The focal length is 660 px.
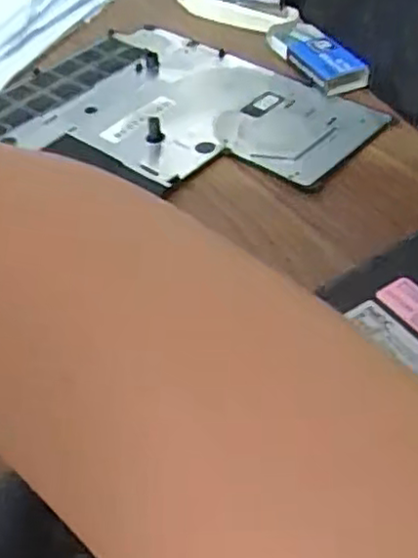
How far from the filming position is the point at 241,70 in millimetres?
441

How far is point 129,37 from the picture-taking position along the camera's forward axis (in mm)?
476

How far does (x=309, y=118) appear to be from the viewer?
1.317ft

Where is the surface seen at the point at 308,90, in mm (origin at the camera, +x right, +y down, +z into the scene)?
(61, -116, 419)

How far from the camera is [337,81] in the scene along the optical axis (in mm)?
418

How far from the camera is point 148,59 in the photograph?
45.7 centimetres

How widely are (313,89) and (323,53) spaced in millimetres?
27

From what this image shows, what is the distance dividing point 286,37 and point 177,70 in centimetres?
7.8

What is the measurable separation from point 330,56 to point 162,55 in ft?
0.367

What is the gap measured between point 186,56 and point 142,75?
36 mm

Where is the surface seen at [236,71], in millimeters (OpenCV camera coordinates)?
(18, -135, 441)

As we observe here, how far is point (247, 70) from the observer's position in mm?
440

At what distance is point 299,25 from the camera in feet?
1.497

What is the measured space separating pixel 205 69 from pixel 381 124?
122 mm

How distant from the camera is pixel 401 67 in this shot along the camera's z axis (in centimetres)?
44.5

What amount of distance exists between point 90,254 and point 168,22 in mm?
393

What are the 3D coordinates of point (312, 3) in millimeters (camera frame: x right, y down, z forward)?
(70, -187, 462)

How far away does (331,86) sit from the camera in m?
0.417
